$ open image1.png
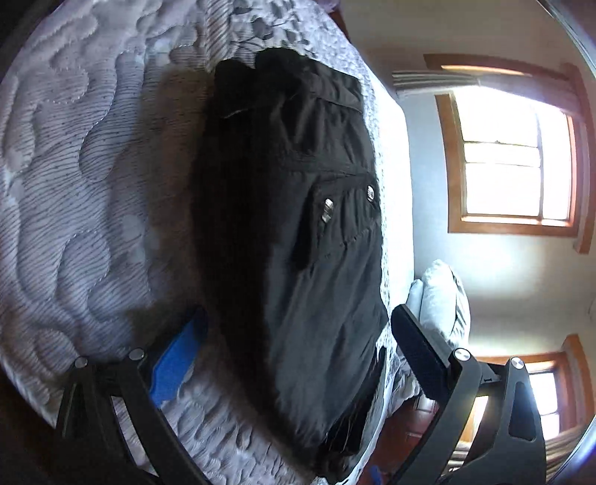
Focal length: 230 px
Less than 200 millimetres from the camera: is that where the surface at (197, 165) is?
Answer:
yes
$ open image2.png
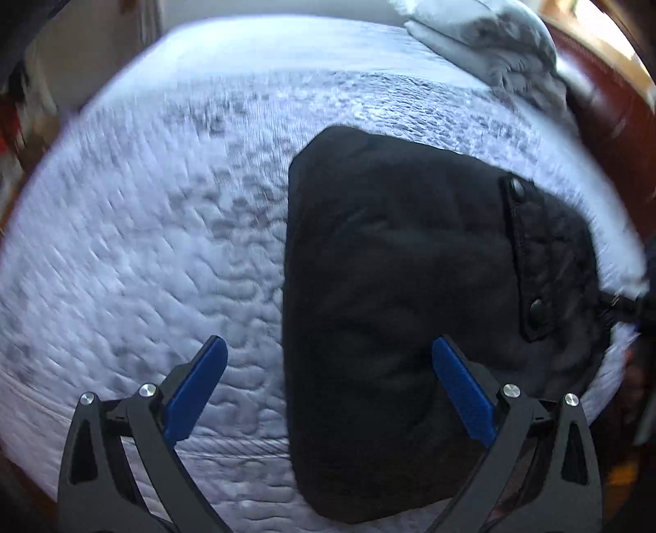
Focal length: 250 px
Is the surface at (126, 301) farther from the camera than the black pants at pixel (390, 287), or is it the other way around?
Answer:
the surface at (126, 301)
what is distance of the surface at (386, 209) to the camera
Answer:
140 millimetres
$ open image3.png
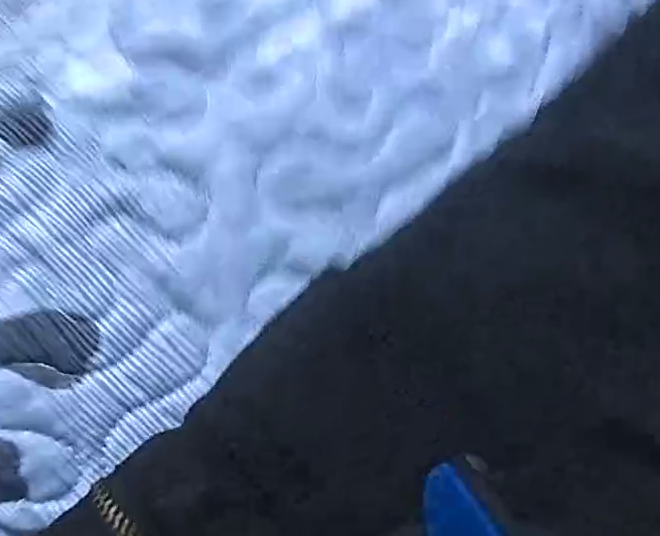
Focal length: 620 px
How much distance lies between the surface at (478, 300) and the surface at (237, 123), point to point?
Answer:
86 millimetres
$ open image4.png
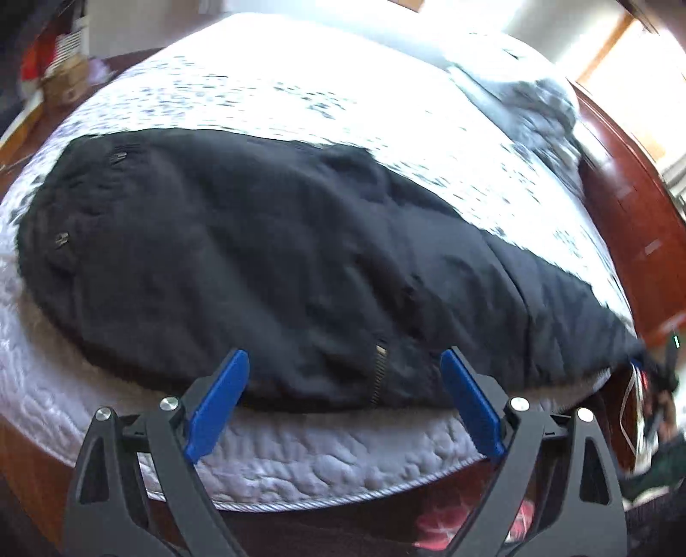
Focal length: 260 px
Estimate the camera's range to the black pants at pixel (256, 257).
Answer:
161 millimetres
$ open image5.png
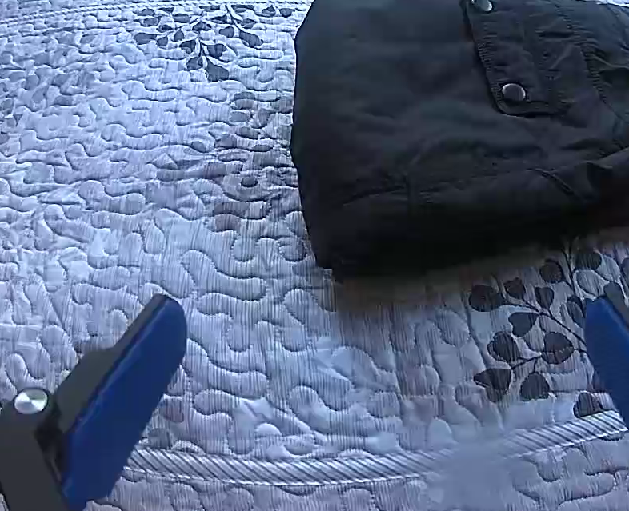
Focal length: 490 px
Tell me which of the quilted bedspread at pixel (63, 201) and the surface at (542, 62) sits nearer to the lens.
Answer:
the surface at (542, 62)
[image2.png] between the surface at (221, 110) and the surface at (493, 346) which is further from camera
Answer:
the surface at (221, 110)
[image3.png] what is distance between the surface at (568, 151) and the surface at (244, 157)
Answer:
114 millimetres
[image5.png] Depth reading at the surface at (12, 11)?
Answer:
567 millimetres
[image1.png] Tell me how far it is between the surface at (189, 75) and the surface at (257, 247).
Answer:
120 millimetres
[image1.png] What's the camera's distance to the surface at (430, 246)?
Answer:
2071 millimetres
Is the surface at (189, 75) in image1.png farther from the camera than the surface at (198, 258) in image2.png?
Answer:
no
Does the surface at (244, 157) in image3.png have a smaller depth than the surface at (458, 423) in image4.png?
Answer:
yes
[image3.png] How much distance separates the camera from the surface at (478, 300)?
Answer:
180 millimetres
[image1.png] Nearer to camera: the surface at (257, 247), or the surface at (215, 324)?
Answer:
the surface at (257, 247)
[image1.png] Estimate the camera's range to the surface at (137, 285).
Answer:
93 millimetres
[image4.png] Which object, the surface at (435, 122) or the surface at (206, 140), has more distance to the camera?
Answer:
the surface at (435, 122)
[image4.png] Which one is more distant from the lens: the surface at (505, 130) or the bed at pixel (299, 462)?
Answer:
the surface at (505, 130)
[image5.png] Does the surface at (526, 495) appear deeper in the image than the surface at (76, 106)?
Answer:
no
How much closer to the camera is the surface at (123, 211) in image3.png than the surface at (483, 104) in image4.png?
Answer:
728 millimetres
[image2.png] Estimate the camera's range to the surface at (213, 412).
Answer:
153 millimetres
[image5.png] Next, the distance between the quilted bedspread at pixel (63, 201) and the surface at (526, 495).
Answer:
414 millimetres
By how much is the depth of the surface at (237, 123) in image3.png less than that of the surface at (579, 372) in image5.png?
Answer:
130 millimetres
